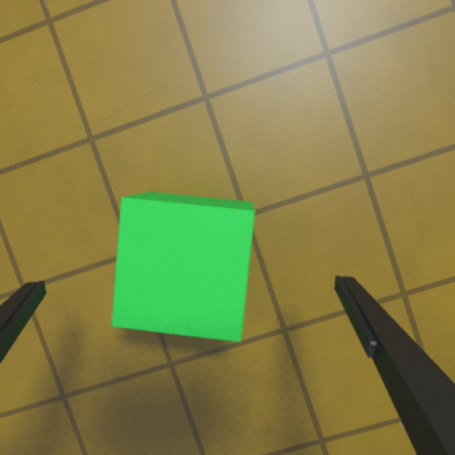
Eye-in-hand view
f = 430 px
I want to know the distance between the gripper fingertips and the block.
A: 2.4 cm
B: 4.4 cm
C: 7.9 cm
D: 1.3 cm
Answer:
A
Left or right of the claw is the surface at 11,283?
A: right
B: left
Answer:
B
